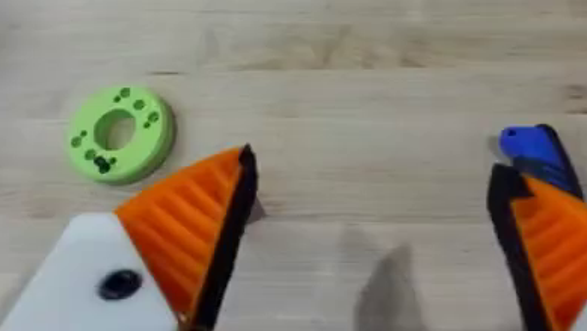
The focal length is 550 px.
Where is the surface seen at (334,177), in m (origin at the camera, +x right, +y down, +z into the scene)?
(0.034, 0.010, 0.455)

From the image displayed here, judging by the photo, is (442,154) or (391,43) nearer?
(442,154)

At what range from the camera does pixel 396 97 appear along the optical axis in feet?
1.52

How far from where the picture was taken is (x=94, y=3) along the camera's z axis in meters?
0.57

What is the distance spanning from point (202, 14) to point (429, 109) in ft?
0.78

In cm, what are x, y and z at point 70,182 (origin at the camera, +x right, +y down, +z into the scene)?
(-19.1, 1.4, 50.9)

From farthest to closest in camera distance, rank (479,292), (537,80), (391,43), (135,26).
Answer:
1. (135,26)
2. (391,43)
3. (537,80)
4. (479,292)

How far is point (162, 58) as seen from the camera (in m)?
0.53

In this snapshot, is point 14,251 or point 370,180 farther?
point 14,251

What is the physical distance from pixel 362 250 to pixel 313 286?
0.155 feet

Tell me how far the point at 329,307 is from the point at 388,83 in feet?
0.63

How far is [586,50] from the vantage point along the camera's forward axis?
1.434ft

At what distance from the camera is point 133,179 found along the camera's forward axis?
49.0 cm

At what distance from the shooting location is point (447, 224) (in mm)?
421

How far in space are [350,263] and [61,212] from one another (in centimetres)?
25.4

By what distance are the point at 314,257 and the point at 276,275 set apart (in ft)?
0.11

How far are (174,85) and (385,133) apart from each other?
0.20 metres

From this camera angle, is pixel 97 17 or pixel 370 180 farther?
pixel 97 17

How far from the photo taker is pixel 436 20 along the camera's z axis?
0.48 m

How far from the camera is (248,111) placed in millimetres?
492

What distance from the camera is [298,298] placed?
1.416 feet

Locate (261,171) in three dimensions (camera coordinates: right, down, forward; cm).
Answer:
(-2.5, 0.5, 47.1)

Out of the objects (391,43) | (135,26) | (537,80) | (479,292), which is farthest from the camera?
(135,26)
